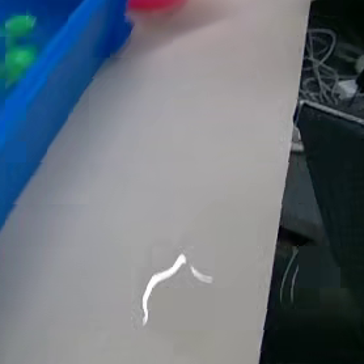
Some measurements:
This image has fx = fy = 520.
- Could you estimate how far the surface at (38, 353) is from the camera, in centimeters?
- 20.5 cm
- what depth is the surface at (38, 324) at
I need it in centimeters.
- 21.4 cm
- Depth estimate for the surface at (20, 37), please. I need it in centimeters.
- 31.9 cm
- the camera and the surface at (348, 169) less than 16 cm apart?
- Yes
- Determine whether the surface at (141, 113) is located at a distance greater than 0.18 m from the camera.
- Yes
